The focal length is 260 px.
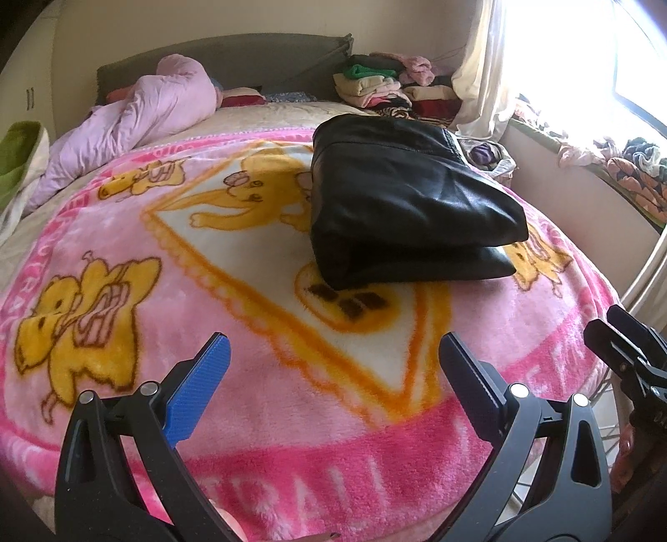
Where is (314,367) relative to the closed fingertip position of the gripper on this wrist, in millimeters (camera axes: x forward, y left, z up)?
(32, 13, -33)

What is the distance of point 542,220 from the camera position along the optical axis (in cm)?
40.6

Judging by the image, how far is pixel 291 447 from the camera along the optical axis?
0.122 metres

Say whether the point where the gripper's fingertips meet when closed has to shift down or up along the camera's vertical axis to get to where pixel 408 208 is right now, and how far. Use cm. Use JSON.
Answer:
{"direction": "up", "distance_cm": 7.9}

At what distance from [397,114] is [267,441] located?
5.823 ft

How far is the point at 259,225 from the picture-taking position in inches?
11.34

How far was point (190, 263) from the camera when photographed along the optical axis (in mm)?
228

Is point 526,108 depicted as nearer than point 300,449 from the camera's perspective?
No

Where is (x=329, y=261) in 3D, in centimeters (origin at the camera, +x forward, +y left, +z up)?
(21.2, 0.3, 0.3)

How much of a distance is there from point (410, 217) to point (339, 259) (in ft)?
0.215

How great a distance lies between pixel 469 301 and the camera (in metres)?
0.223

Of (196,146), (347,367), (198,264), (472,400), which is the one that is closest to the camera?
(472,400)

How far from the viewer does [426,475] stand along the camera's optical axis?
111 mm

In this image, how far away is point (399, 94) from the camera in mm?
1416

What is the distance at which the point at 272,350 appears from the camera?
0.168 m

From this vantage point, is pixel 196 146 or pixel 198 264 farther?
pixel 196 146

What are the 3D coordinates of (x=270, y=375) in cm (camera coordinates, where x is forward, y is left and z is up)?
(15.4, 4.1, -7.1)

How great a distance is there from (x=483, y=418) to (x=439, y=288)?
179 mm

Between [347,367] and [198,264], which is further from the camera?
[198,264]

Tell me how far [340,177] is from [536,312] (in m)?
0.255

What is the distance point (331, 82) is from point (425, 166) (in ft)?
6.523

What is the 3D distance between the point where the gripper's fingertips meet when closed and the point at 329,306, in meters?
0.072

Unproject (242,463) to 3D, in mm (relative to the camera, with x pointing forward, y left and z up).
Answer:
(109, 52, -114)

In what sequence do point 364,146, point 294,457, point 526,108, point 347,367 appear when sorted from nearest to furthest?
1. point 294,457
2. point 347,367
3. point 364,146
4. point 526,108

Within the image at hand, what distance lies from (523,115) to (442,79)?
2.266 feet

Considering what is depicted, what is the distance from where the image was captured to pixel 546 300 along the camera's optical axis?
0.231 meters

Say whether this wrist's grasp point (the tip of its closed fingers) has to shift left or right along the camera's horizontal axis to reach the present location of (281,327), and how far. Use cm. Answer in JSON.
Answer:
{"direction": "left", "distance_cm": 3.8}
